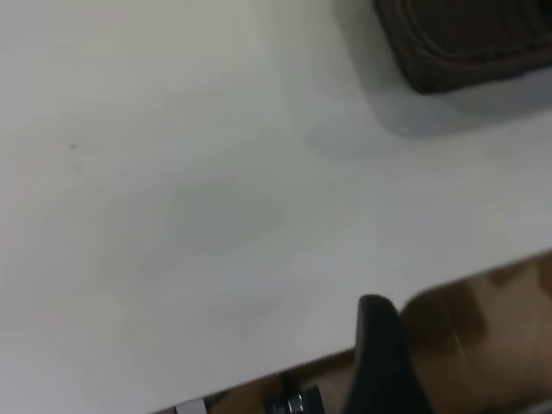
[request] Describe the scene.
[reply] A pale, whitish surface fills most of the blurry view, with a dark object with rounded corners at the top right. Below the surface's edge is a brownish area with some dark and light items, and a dark gripper finger reaches in from the bottom.
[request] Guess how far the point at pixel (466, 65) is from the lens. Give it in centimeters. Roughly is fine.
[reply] 37 centimetres
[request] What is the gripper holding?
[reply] Nothing that can be seen
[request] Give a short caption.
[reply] Blurry view of a white tabletop's edge
